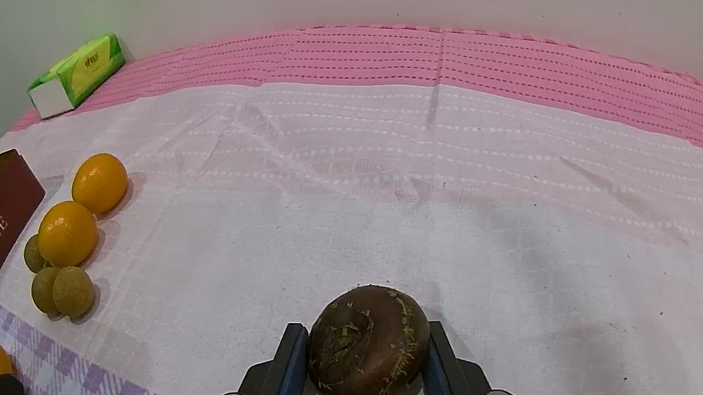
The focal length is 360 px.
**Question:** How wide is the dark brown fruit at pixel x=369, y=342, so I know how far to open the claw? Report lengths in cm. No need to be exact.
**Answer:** ~4 cm

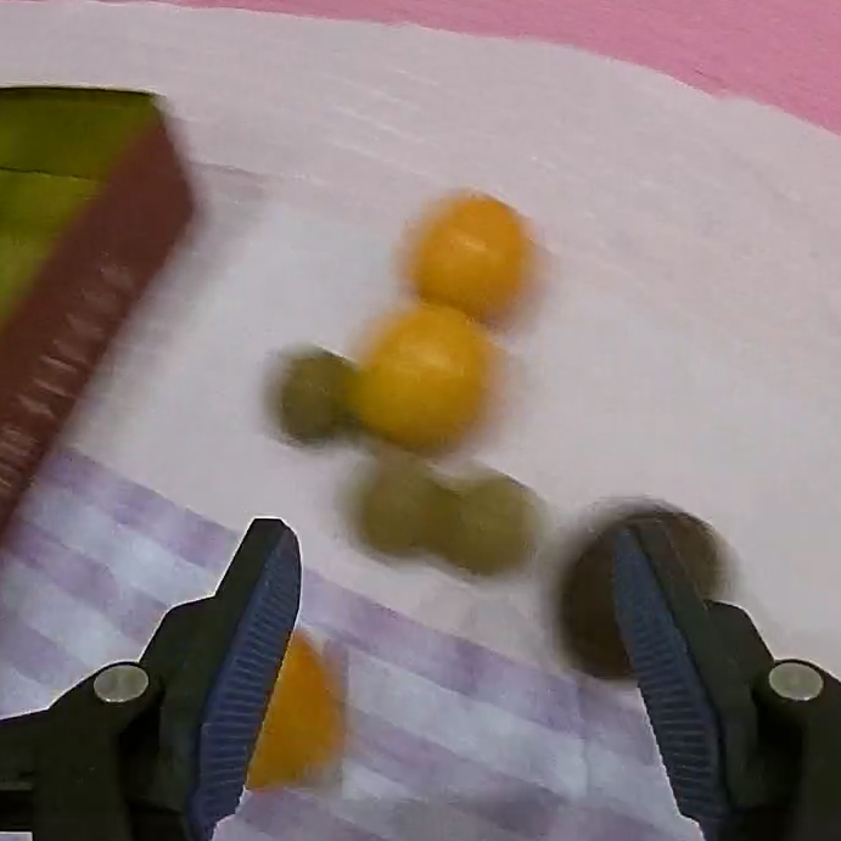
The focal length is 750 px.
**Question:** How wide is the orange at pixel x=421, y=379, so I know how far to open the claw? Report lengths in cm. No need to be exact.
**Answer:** ~3 cm

